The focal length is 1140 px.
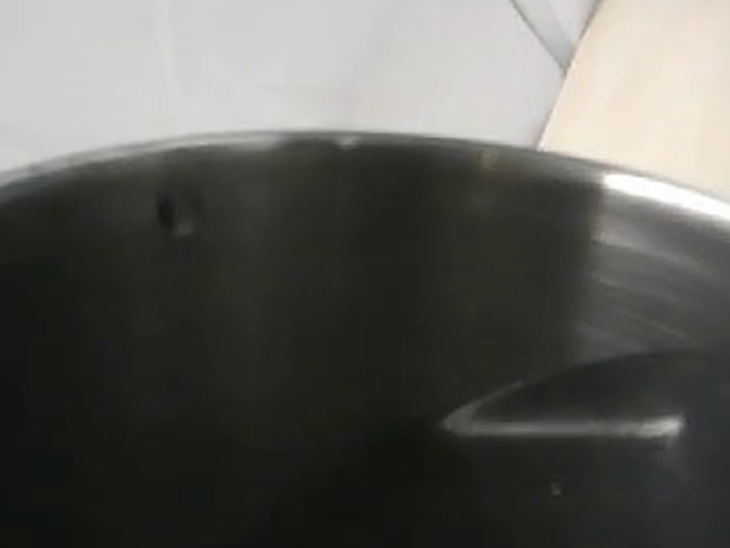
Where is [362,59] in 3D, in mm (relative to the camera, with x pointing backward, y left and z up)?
(-648, 1, 121)

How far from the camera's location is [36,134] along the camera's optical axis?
473 mm

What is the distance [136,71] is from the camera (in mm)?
521

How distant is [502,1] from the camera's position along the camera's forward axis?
2.517ft

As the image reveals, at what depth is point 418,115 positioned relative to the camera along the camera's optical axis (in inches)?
26.37

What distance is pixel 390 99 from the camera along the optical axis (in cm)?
65.5

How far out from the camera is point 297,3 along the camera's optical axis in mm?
617

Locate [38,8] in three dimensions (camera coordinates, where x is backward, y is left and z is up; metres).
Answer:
(-0.490, 0.139, 0.113)

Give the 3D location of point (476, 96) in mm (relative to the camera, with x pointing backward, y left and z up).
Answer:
(-713, -69, 110)

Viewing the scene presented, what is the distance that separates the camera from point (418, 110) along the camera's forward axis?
671mm

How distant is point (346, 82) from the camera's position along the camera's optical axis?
630 millimetres

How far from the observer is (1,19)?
47.4cm
